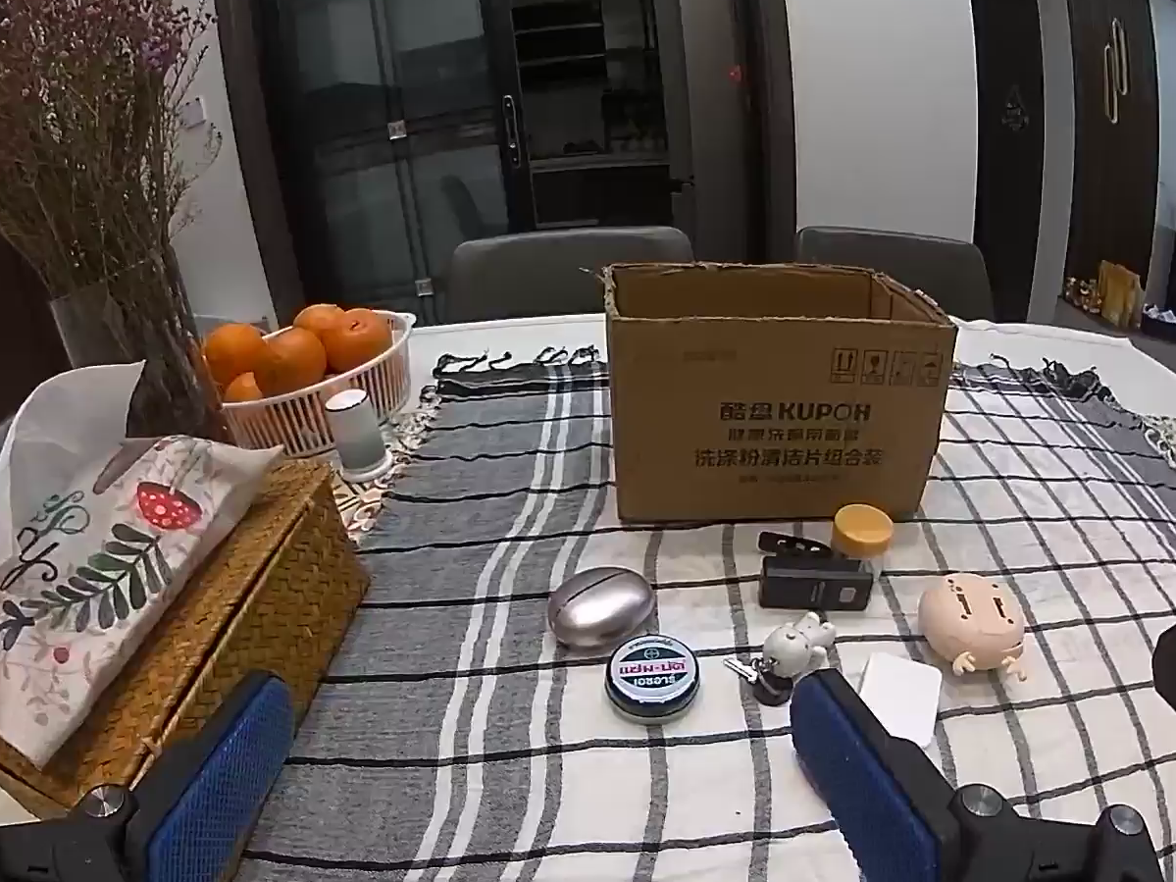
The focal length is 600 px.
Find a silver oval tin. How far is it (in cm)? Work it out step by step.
Location: (600, 607)
Endpoints: (553, 633), (650, 584)
Size in pixels = sqrt((650 - 553)**2 + (633 - 584)**2) = 109 px
True size ~ 6.3 cm
Distance from the camera = focal length * true size / size in pixels = 600 * 6.3 / 109 = 34.7 cm
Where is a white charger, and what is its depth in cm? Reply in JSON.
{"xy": [902, 696], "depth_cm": 25.2}
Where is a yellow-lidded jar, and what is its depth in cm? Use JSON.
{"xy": [863, 536], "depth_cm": 32.7}
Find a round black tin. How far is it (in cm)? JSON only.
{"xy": [652, 678], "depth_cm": 29.3}
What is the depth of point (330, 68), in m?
1.338
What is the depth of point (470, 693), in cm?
31.9
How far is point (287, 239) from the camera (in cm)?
162.4
